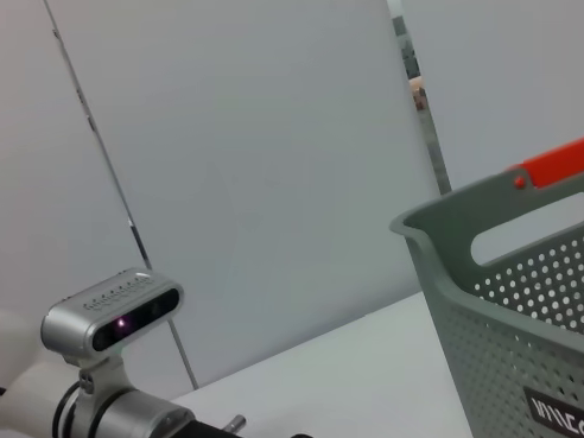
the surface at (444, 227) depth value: 0.54 m.
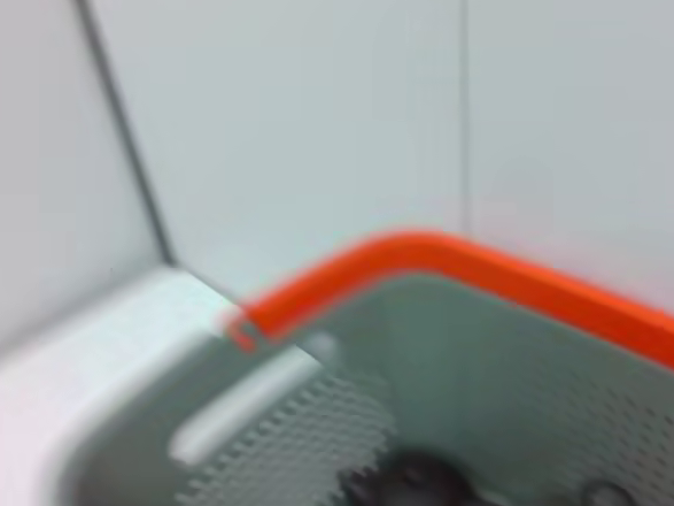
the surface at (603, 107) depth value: 0.33 m.
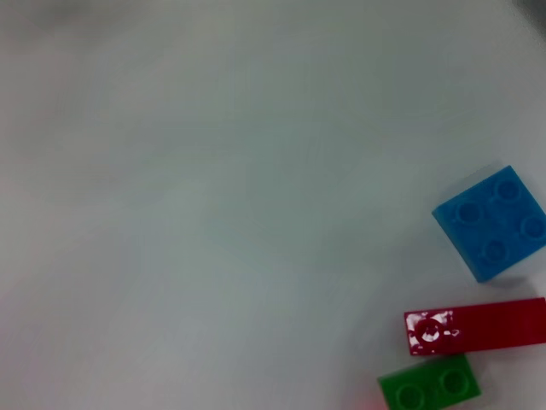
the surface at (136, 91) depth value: 0.22 m.
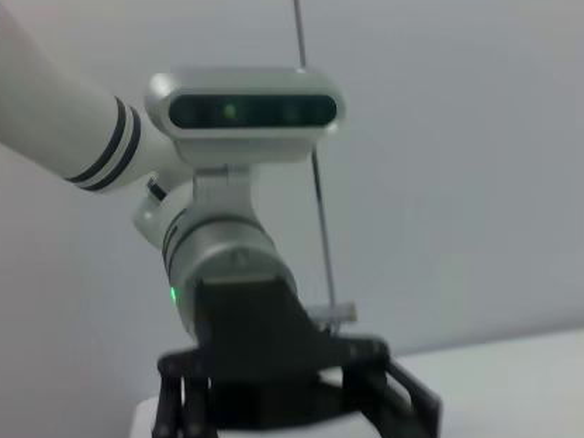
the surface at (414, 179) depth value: 0.83 m.
